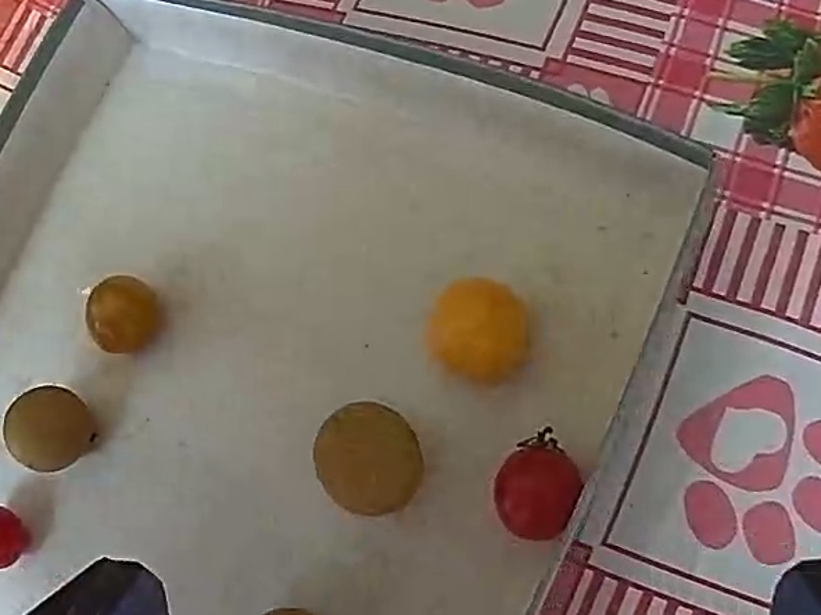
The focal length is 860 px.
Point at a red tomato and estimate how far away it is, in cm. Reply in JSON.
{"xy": [537, 484], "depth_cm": 19.1}
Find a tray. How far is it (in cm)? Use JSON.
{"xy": [297, 183], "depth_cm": 23.9}
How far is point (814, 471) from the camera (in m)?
0.19
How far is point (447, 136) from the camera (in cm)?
22.9
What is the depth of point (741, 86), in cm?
21.8
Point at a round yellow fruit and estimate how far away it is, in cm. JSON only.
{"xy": [474, 333], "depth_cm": 19.9}
